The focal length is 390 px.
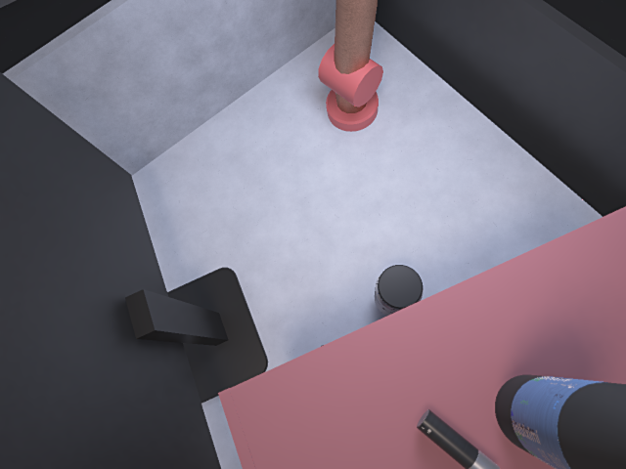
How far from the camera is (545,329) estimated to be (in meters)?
0.345

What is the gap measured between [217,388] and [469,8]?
830 mm

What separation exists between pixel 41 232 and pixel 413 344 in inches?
14.97

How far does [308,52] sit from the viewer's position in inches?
36.20

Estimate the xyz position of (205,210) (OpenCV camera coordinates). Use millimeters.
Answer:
(-225, -50, 831)

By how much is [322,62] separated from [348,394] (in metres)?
0.597

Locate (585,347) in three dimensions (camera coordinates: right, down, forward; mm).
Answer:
(232, 96, 337)

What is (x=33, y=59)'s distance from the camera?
1.922ft

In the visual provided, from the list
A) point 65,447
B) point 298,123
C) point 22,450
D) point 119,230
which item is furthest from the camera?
point 298,123

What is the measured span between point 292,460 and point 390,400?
0.099 metres

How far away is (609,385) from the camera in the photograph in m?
0.212

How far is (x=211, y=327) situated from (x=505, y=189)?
0.604 metres

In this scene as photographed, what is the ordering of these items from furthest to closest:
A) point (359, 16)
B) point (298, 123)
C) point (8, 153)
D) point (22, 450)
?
point (298, 123) > point (359, 16) > point (8, 153) > point (22, 450)

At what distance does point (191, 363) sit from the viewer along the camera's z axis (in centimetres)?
72.9

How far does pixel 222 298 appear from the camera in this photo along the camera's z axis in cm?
75.9

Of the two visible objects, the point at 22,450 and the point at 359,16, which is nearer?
the point at 22,450

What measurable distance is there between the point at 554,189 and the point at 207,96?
0.720 metres

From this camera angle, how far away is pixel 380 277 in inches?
24.42

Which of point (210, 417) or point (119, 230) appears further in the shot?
point (210, 417)

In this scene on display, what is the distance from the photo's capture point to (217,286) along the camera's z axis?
2.516 ft

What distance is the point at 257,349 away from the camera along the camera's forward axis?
0.721 meters

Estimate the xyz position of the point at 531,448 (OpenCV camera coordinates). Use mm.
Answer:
(149, 147, 270)

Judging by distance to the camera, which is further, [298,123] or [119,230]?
[298,123]
